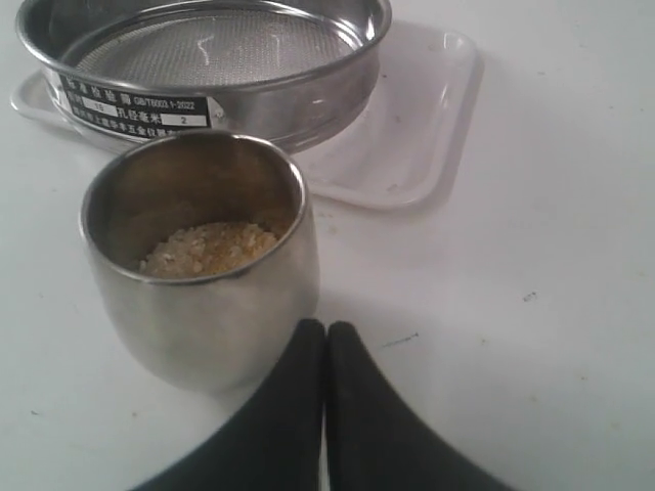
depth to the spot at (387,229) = 25.8cm
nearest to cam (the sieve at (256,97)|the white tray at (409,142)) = the sieve
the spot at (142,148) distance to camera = 18.1cm
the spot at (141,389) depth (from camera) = 20.0cm
